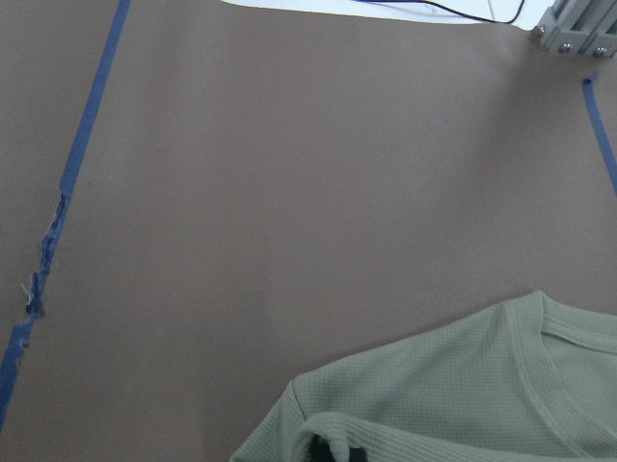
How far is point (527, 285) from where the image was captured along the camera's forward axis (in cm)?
29.3

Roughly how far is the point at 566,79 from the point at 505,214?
0.529 feet

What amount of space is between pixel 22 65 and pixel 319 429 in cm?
34.3

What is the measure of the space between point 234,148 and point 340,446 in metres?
0.212

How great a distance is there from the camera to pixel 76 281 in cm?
27.0

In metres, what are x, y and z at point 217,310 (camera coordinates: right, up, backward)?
(-0.055, -0.046, -0.269)

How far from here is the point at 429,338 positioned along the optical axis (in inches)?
10.62

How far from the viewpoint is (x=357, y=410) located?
248mm

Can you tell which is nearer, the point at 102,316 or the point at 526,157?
the point at 102,316

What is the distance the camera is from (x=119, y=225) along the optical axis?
0.289m

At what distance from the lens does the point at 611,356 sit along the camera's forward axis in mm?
274

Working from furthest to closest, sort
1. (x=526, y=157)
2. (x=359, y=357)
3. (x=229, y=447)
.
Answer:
(x=526, y=157) → (x=359, y=357) → (x=229, y=447)

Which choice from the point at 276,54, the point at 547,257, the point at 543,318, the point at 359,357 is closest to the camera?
the point at 359,357

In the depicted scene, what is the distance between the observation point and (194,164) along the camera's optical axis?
0.315 metres

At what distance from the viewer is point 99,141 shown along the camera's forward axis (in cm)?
31.7

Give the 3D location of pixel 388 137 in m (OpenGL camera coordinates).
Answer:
(0.060, 0.073, -0.340)

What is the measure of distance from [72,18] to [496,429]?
1.419 feet

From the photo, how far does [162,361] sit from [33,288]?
0.091m

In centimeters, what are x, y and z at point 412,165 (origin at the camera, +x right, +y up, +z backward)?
(7.6, 5.1, -33.0)

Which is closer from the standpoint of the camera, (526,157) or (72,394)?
(72,394)

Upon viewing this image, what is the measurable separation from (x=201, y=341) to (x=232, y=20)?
10.85 inches

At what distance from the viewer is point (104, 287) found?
10.61 inches

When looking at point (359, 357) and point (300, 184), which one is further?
point (300, 184)
